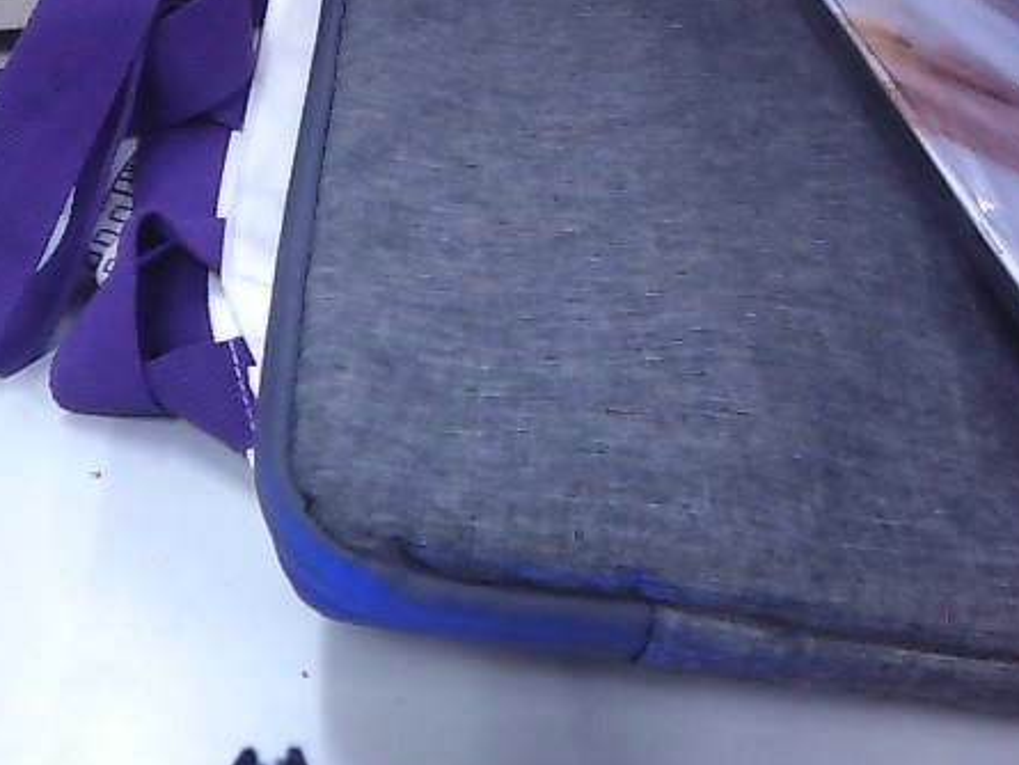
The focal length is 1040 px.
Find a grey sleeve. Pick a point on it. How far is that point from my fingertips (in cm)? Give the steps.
Where the fingertips would meet: at (268, 750), depth ≈ 9.6 cm
Grey sleeve: at (651, 257), depth ≈ 25.6 cm
Forward = object depth − fingertip depth = 25.6 − 9.6 = 16.0 cm
Right of the fingertips ≈ 7.9 cm
Down from the fingertips ≈ -5.9 cm
Distance = √(forward² + right² + down²) = √(16.0² + 7.9² + (-5.9)²) = 18.8 cm
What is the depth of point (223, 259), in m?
0.30
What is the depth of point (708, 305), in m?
0.25
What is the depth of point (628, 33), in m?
0.33
